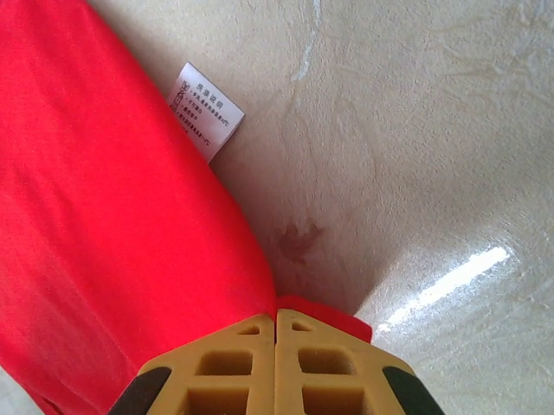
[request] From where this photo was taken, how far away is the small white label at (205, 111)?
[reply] It's about 13 cm away.
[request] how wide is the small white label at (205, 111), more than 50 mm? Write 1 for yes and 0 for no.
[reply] 0
